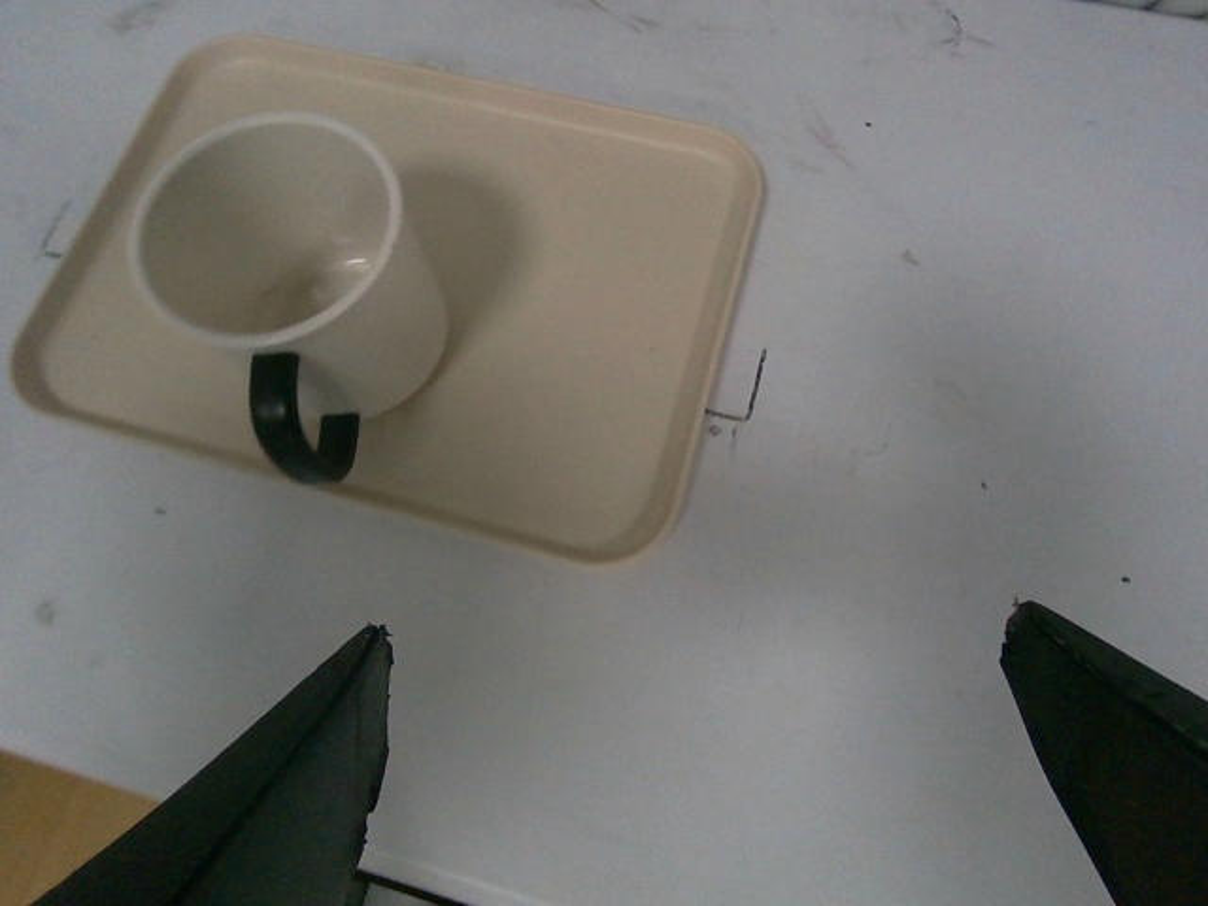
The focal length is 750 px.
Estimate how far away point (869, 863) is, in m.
0.278
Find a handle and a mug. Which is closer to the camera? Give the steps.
Handle: pixel (274, 369), depth ≈ 25.4 cm
Mug: pixel (274, 246), depth ≈ 31.5 cm
Comparison: 25.4 < 31.5
Answer: handle
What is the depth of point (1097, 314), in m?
0.341
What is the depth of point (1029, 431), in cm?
32.5
